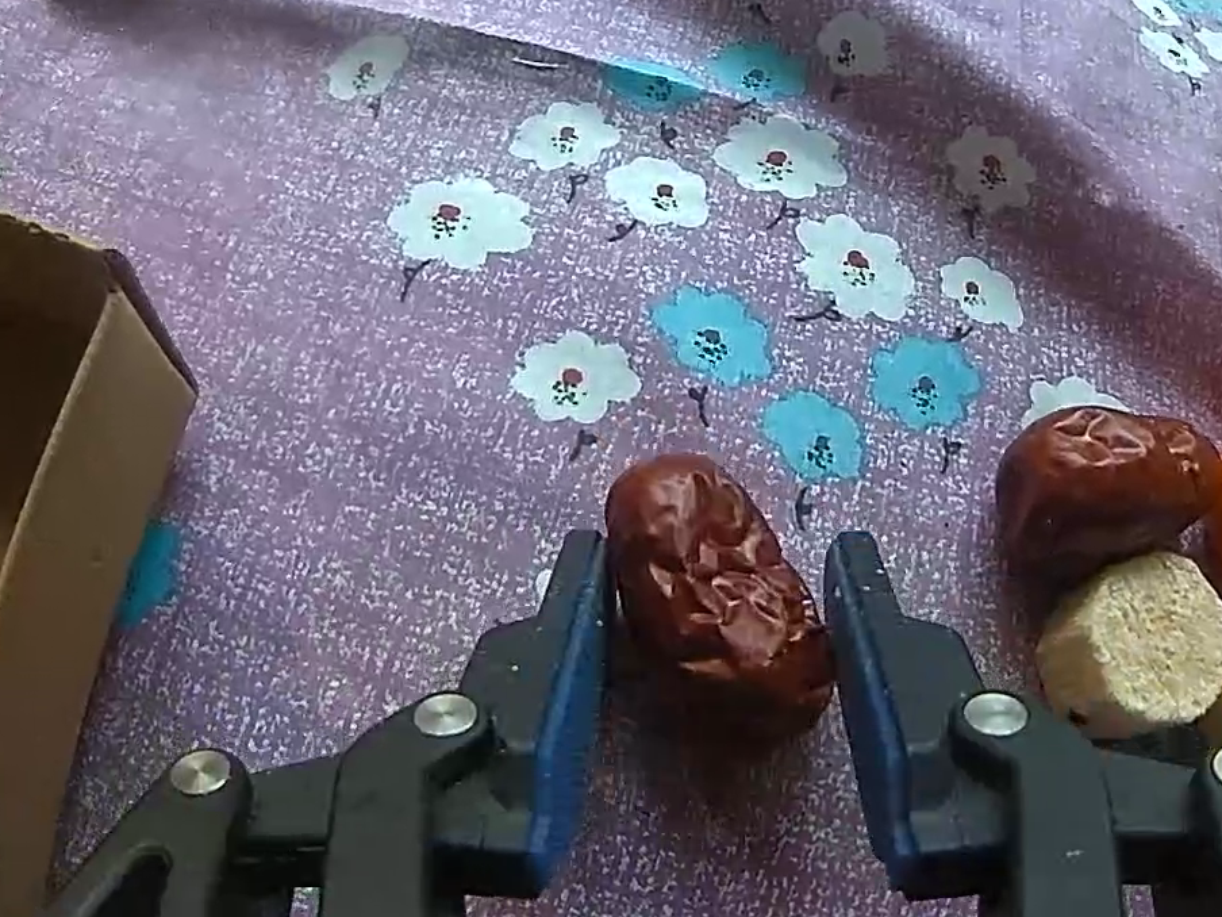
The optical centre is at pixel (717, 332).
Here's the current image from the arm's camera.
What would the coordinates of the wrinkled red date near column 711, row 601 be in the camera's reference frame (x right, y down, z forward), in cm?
(-0.1, 3.4, 10.5)
